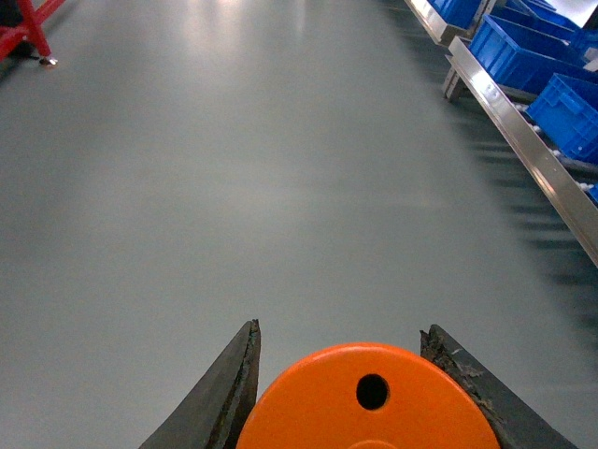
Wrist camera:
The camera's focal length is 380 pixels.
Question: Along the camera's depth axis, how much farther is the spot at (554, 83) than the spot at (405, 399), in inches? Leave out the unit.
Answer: 52.4

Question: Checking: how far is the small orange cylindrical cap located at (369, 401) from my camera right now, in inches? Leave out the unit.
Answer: 2.6

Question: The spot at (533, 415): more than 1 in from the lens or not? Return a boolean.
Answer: True

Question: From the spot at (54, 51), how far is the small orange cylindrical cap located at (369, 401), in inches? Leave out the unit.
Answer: 97.8

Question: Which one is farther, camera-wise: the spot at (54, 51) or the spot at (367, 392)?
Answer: spot at (54, 51)

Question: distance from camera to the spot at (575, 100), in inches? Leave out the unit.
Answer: 51.9

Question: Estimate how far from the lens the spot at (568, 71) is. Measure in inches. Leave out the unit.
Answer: 62.5

